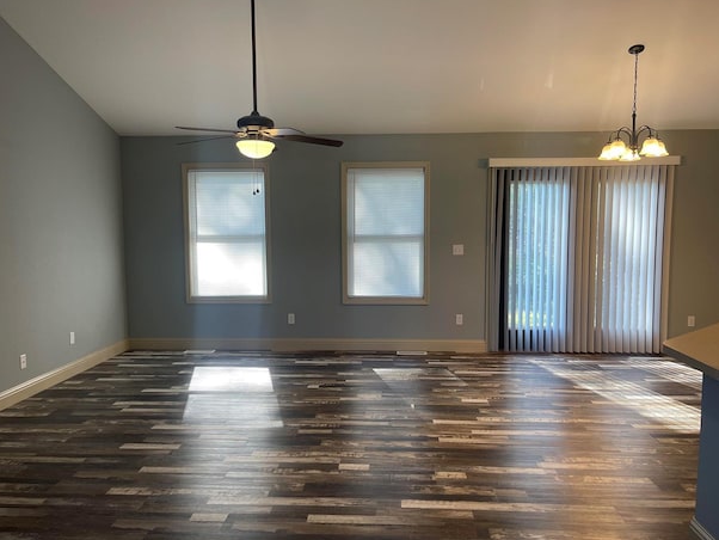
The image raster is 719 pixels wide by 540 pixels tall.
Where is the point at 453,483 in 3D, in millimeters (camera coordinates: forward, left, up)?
(2312, -526, -1194)

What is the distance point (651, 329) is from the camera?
196 inches

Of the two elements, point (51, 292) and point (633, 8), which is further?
point (51, 292)

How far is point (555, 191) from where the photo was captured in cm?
492

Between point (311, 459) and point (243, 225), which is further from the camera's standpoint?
point (243, 225)

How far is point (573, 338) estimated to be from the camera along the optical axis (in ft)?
16.5

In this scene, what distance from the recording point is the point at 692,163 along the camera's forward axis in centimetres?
485

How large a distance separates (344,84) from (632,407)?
3.92 metres

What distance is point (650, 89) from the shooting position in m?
4.18

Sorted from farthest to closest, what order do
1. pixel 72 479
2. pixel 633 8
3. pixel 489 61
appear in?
1. pixel 489 61
2. pixel 633 8
3. pixel 72 479

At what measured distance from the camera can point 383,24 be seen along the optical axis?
137 inches

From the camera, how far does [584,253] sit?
194 inches

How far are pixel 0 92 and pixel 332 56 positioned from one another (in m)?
2.76

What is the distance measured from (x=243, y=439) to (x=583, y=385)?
311 cm

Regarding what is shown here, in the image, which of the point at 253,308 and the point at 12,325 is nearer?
the point at 12,325

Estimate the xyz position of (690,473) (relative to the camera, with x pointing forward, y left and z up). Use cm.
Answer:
(239, -193, -119)

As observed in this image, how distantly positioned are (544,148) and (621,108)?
33.0 inches

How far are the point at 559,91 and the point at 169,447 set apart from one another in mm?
4692

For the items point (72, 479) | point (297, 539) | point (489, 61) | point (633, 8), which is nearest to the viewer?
point (297, 539)

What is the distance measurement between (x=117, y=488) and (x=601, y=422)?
3260mm

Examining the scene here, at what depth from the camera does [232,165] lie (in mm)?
5166

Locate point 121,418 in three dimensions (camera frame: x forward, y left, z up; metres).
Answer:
(3.24, 1.85, -1.16)

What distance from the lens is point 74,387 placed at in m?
3.95
